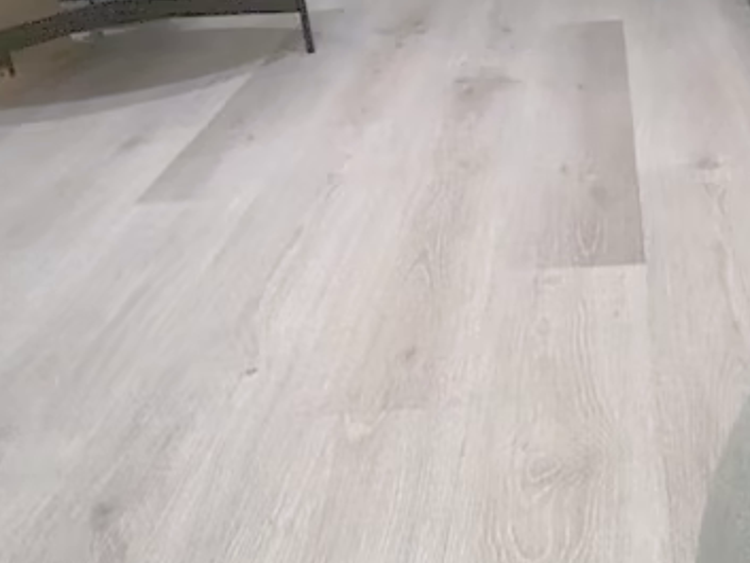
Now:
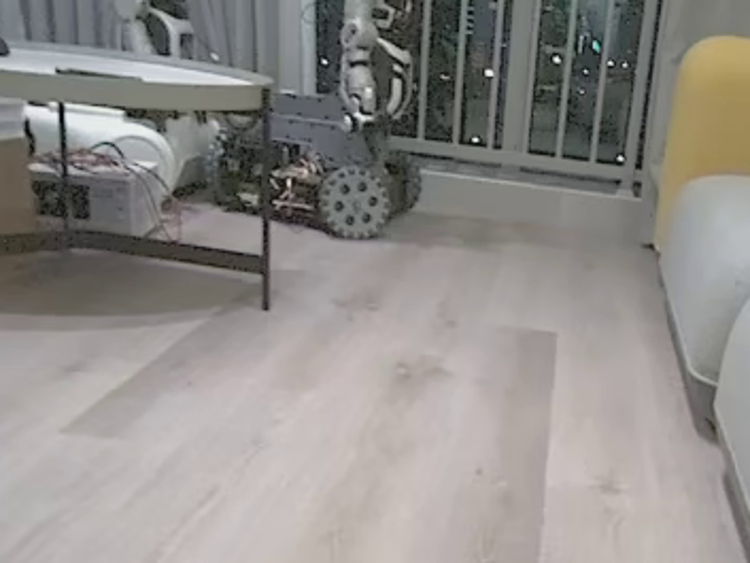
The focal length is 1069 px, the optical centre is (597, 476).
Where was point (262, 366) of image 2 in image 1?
[320, 107]
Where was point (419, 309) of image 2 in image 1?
[470, 22]
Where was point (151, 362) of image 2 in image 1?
[209, 122]
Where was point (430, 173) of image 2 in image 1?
out of view
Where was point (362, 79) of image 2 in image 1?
out of view
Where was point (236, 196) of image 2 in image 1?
out of view
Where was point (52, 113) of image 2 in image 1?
out of view
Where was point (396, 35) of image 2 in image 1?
out of view
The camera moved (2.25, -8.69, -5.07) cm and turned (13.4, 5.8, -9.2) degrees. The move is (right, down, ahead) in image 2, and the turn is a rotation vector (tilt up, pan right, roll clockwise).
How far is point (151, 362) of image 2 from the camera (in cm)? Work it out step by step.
Match in image 1: (209, 122)
Lens distortion: small
Corrected for the turn = (209, 122) rotated by (-13.4, -5.8, 9.2) degrees = (149, 311)
Shift in y = 311 − 362 = -51 px
Pixels from centre = 311 − 476 = -165 px
Depth = (focal length × move down − pixels from centre × move ahead) / shift = (1069 × (-8.69) − (-165) × (-5.07)) / (-51) = (-9289.61 − 836.55) / (-51) = -10126.16 / (-51) = 198.6 cm
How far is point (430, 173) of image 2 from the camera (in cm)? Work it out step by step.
Match in image 1: out of view, so can't triangulate
Depth ≈ 382.4 cm
